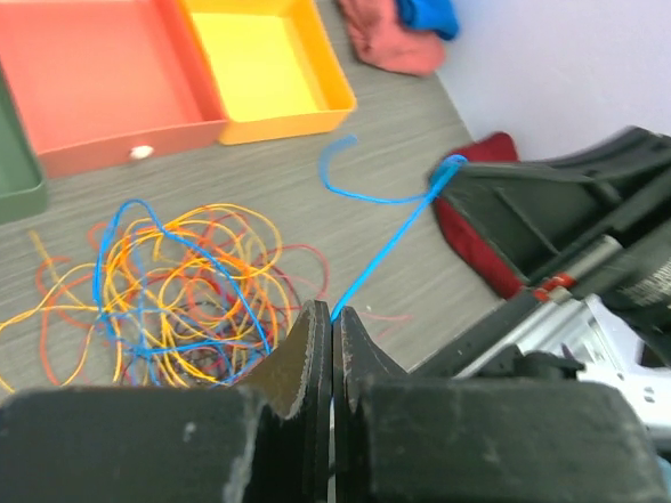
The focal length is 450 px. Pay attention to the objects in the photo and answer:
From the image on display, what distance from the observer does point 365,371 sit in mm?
86

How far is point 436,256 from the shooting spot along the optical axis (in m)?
0.654

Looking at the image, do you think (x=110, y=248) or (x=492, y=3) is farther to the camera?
(x=492, y=3)

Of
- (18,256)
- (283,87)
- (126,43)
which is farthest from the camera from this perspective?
(283,87)

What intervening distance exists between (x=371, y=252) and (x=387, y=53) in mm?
318

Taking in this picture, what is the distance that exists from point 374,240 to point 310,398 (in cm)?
54.4

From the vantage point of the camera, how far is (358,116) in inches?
26.33

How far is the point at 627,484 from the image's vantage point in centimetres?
3.0

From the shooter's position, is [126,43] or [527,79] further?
[527,79]

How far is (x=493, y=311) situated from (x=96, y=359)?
0.534m

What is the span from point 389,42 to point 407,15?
0.049 meters

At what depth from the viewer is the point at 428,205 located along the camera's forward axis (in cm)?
67.8

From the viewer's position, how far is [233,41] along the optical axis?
60.1cm

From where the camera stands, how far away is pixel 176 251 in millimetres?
482

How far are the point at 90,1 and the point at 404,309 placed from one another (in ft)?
1.707

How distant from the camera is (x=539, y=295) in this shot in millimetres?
246

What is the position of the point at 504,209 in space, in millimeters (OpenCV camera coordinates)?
(95, -24, 250)

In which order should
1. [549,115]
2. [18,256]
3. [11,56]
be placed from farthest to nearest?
[549,115] > [11,56] > [18,256]

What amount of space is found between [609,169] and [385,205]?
41.6cm

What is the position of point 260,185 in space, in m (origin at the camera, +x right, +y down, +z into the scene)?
(-0.092, -0.081, 0.556)

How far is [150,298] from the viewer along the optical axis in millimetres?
454

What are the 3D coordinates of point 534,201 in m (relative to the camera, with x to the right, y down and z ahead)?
(0.109, -0.027, 0.244)

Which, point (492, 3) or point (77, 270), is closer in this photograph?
point (77, 270)
